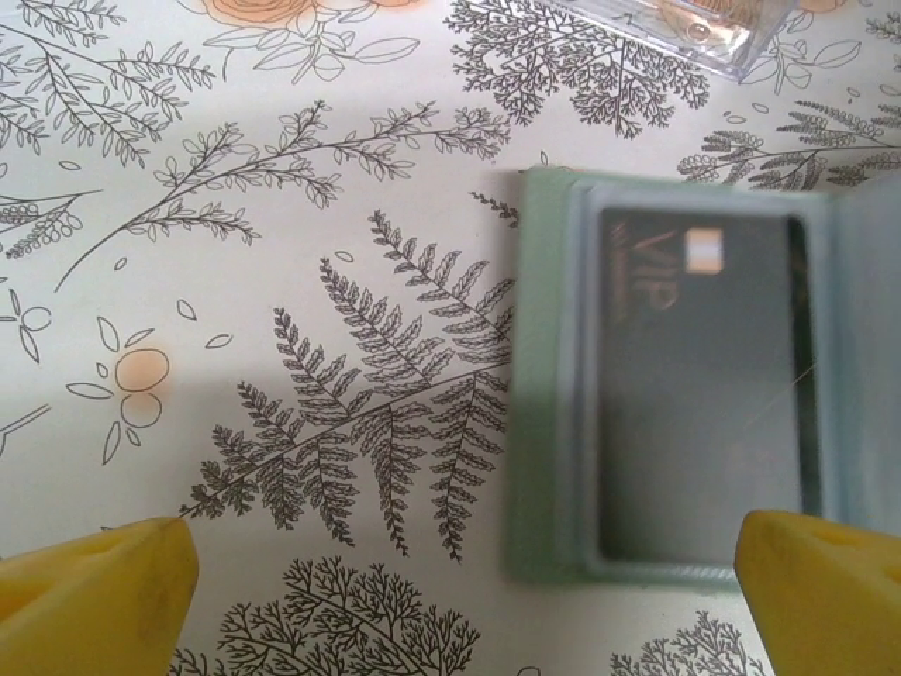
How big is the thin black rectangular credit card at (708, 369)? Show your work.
Actual size ≈ 8.9 cm
Opposite edges: (708, 214), (708, 564)
Size in pixels = 564 - 214 = 350 px
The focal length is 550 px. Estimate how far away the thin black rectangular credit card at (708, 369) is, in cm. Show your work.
Depth = focal length * actual size / size in pixels = 550 * 8.9 / 350 = 14.0 cm
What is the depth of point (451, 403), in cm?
14.0
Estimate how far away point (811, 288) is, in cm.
14.5
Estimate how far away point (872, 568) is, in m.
0.069
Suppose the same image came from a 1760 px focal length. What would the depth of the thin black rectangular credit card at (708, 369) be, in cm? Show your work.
Depth = focal length * actual size / size in pixels = 1760 * 8.9 / 350 = 44.8 cm
